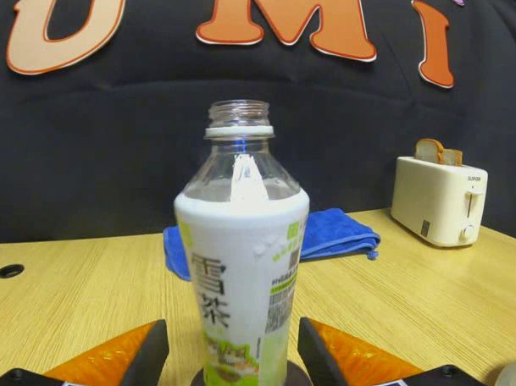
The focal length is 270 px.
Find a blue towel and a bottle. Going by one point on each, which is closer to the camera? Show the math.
Blue towel: at (337, 236), depth ≈ 37.6 cm
Bottle: at (243, 202), depth ≈ 8.7 cm
Compare the depths: 8.7 < 37.6
Answer: bottle
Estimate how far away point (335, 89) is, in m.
0.42
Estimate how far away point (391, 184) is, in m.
0.53
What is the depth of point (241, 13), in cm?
32.7
